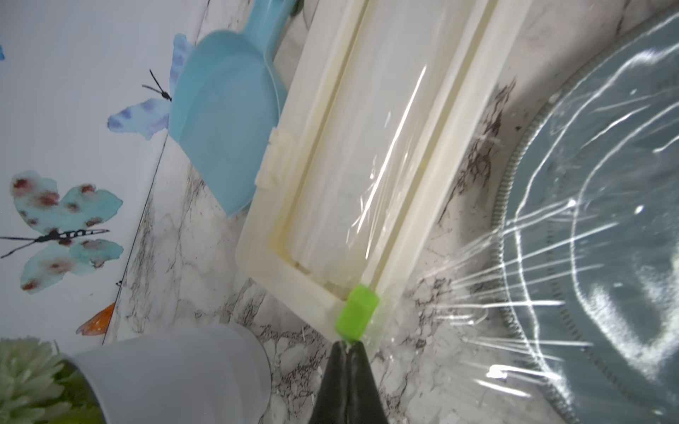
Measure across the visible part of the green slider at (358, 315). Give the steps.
Physical span ~ 1.1 cm
Opposite edges: (343, 307), (370, 321)
Span in the image = sqrt((370 - 343)**2 + (321 - 307)**2) = 30 px
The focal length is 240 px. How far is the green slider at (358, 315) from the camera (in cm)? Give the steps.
Depth = focal length * physical span / span in the image = 240 * 1.1 / 30 = 8.8 cm
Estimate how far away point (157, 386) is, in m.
0.147
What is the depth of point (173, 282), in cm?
28.8
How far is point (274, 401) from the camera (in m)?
0.220
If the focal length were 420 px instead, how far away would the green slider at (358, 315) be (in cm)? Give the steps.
Depth = focal length * physical span / span in the image = 420 * 1.1 / 30 = 15.4 cm
